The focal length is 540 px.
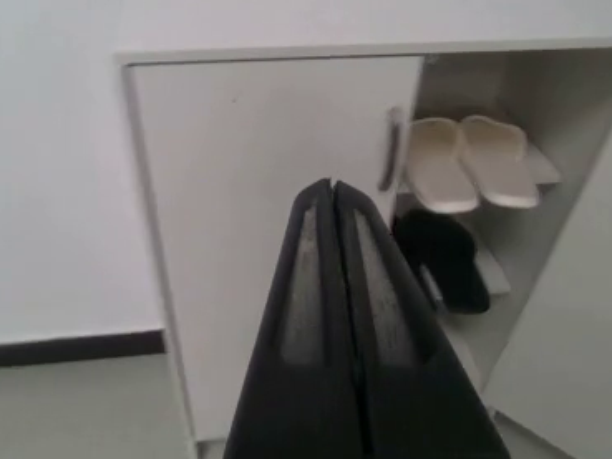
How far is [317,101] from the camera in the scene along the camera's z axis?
47.8 cm

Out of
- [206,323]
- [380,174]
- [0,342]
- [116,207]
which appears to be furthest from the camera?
[0,342]

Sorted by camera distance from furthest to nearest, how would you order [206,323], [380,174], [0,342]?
[0,342] → [206,323] → [380,174]

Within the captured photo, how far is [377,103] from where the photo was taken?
49.1 cm

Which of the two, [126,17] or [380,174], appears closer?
[126,17]

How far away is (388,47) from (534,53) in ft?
1.270

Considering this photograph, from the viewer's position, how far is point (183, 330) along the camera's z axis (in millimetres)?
651

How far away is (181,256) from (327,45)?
0.861 feet

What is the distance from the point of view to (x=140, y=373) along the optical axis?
109.4cm

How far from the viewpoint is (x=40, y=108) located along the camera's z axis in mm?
737

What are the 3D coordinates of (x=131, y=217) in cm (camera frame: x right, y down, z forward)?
(-28.8, -2.0, 88.9)

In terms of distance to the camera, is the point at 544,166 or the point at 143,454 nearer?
the point at 544,166

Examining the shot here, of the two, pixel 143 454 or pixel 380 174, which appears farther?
pixel 143 454

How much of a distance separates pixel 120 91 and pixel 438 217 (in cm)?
61.3

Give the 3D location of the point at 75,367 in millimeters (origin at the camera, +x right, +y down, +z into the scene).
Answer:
(-470, 279, 1095)

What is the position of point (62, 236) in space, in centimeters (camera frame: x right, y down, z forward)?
(-40.6, 1.1, 89.2)

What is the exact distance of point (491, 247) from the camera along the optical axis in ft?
2.961

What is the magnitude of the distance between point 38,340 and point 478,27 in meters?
0.967

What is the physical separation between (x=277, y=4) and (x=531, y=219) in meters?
0.481

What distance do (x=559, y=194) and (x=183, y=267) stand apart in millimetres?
484

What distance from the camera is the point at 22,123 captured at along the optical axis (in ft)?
2.454

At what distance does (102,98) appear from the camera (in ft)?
2.434

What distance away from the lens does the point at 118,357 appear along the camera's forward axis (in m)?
1.113
